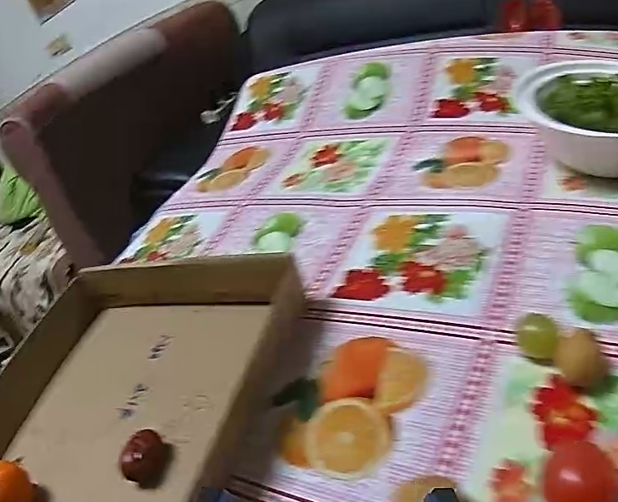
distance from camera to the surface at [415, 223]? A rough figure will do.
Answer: Roughly 36 cm.
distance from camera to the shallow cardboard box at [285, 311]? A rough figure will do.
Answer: Roughly 29 cm.
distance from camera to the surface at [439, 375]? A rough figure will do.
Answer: Roughly 25 cm.
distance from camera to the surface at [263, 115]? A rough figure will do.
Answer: Roughly 59 cm.
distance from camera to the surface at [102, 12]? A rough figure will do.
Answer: Roughly 208 cm.
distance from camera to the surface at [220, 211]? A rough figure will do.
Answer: Roughly 47 cm.
